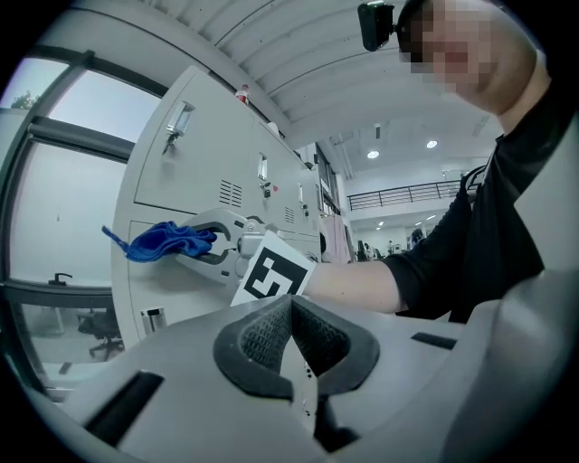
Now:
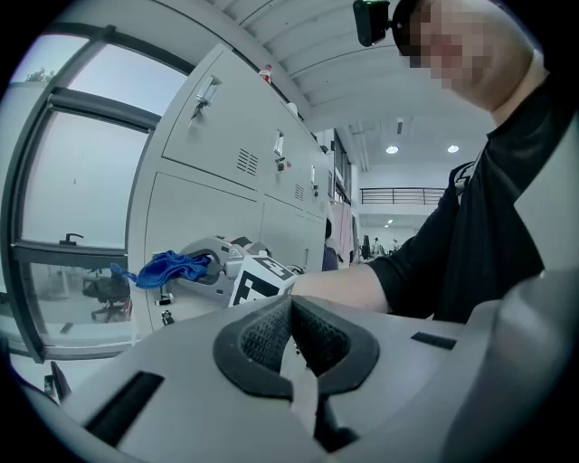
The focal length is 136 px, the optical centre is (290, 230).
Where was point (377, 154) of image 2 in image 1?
[359, 160]
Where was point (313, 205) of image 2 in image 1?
[305, 225]
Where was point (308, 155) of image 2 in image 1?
[294, 174]
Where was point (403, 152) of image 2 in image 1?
[385, 155]
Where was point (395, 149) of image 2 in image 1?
[376, 154]
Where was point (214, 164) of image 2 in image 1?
[194, 202]
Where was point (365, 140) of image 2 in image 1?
[346, 149]
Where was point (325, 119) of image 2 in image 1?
[306, 134]
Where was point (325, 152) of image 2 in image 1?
[310, 168]
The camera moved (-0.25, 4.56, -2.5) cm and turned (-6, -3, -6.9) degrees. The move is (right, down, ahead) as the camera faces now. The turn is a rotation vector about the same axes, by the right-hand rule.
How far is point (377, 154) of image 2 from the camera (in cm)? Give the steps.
In image 1: (359, 160)
Lens distortion: too large to triangulate
Estimated depth ≈ 402.6 cm
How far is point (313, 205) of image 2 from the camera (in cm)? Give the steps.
In image 1: (305, 225)
Lens distortion: small
Corrected for the turn = (305, 225) rotated by (6, 3, 6.9) degrees = (314, 213)
Shift in y = 213 - 205 = 8 px, too small to triangulate
Estimated depth ≈ 72.3 cm
